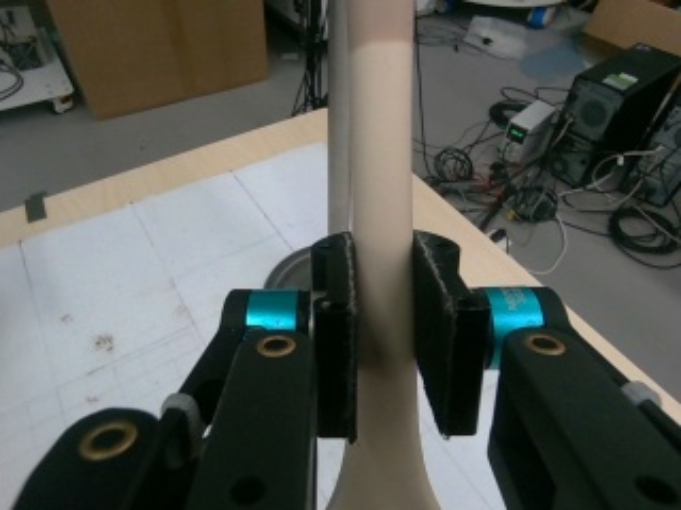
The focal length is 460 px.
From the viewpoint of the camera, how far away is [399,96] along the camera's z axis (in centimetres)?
9.5

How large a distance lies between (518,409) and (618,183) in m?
1.782

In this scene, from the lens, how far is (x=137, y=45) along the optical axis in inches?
65.25

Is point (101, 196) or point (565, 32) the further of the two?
point (565, 32)

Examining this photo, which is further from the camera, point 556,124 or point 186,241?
point 556,124

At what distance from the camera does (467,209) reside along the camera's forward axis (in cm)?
153.6

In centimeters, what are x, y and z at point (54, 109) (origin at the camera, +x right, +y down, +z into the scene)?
(-113.5, -57.9, 180.5)

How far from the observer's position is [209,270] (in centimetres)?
48.2

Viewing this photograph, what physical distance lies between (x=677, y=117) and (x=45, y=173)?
79.44 inches

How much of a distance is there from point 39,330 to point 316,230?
0.953 feet

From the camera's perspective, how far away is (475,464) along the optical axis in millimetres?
363

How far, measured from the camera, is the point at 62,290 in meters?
0.458

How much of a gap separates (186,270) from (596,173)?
1524 millimetres

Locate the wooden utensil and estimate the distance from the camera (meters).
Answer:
(384, 213), 0.096 meters

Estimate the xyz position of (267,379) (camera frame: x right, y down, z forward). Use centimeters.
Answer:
(-1.0, 1.6, 6.1)

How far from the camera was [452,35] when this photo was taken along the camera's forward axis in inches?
96.18

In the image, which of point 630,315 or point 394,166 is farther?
point 630,315

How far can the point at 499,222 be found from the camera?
1.500 metres
